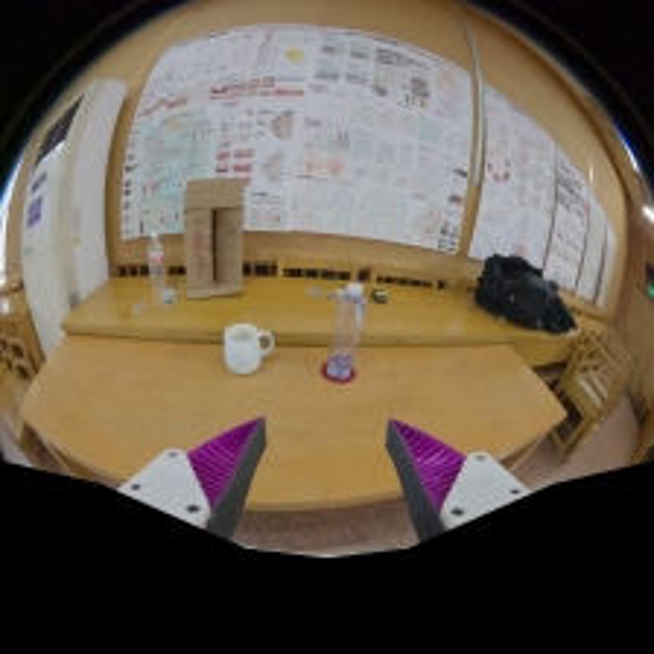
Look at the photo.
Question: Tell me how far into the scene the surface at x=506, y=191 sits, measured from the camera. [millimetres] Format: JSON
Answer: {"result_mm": 1006}

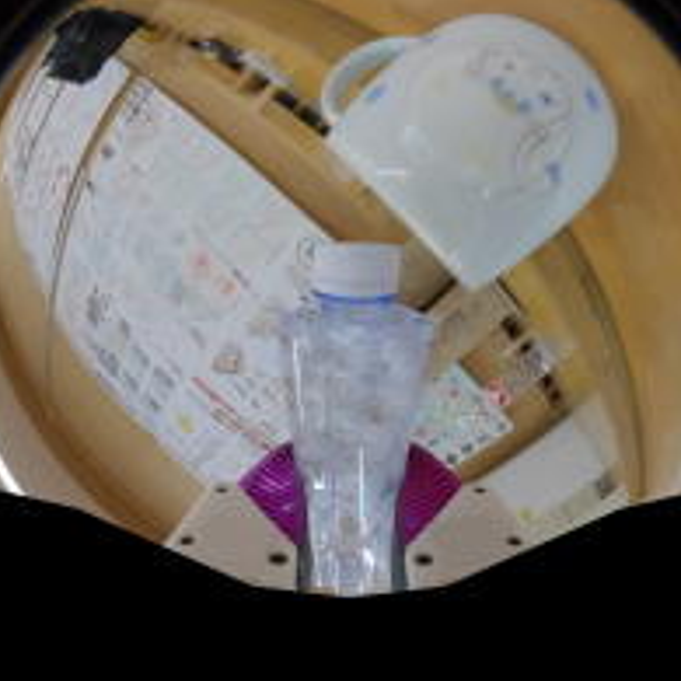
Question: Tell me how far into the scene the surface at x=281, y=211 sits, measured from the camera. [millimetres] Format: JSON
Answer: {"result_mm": 662}

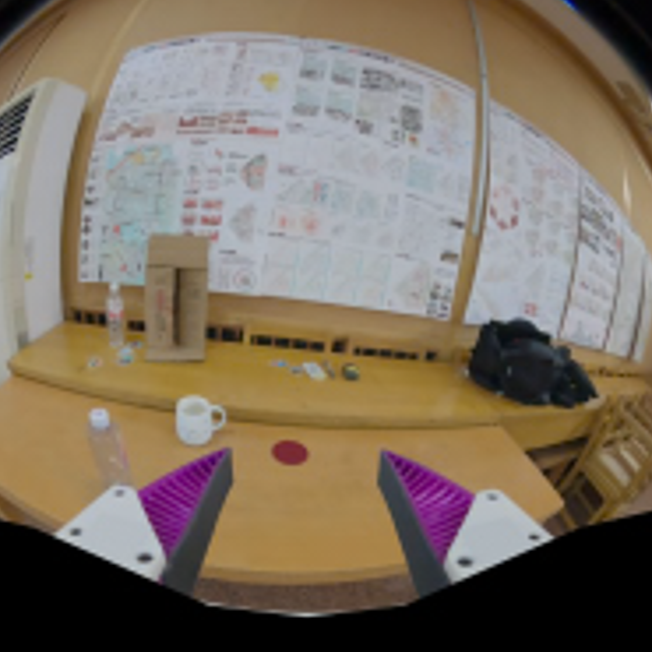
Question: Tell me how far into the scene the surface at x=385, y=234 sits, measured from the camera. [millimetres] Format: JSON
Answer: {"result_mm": 1175}

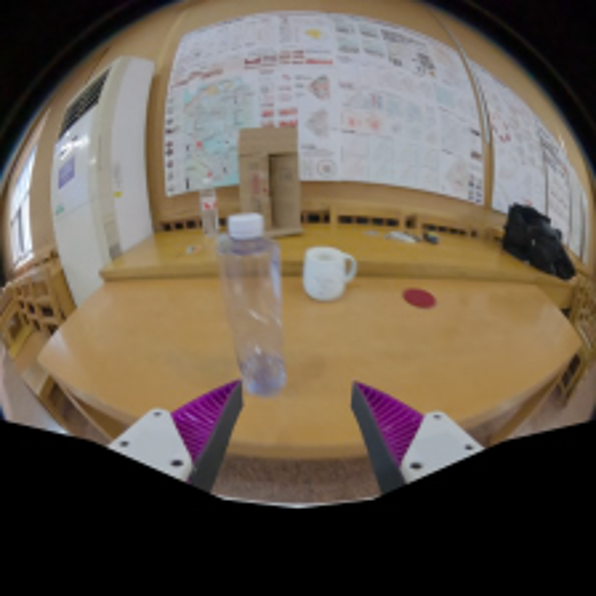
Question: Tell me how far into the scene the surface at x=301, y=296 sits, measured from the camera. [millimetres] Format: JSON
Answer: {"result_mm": 536}

